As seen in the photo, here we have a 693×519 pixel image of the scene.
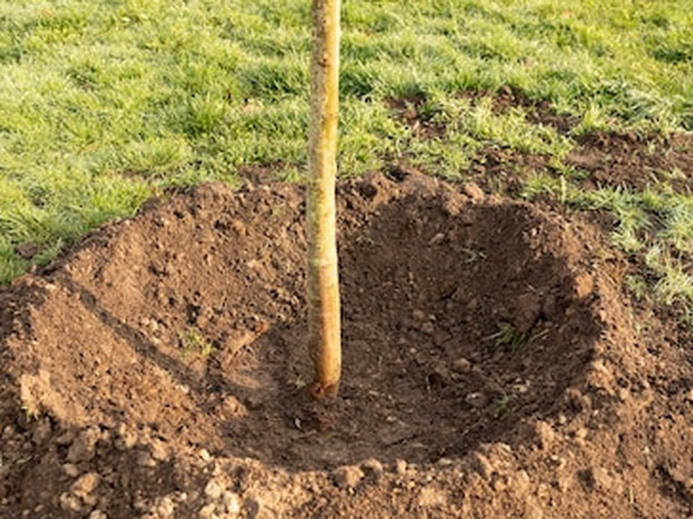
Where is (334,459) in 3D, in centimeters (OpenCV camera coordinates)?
(-5, 75, 373)

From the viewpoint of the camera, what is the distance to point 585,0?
751 centimetres

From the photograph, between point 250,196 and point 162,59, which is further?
point 162,59

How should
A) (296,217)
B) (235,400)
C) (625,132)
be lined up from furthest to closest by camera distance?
(625,132) → (296,217) → (235,400)

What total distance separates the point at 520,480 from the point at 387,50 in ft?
13.3

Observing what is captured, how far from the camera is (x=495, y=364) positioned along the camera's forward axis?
411cm

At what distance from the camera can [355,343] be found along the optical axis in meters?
4.35

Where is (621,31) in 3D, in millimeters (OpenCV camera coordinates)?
(1906, -1580, 7083)

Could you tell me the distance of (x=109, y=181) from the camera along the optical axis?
5347 millimetres

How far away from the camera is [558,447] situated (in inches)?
134

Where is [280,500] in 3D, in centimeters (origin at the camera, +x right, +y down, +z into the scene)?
(-21, 78, 316)

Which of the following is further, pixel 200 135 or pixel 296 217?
pixel 200 135

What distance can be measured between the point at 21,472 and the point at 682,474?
7.57 ft

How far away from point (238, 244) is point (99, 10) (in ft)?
11.6

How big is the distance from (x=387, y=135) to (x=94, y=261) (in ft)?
6.91

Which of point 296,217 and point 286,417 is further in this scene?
point 296,217

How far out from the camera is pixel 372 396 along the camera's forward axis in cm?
407

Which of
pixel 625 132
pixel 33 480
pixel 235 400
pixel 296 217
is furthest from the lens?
pixel 625 132

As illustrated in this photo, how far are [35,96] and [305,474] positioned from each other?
3823mm

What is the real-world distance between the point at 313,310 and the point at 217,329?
75cm

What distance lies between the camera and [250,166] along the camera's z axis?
5.52 meters

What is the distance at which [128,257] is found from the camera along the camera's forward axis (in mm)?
4377
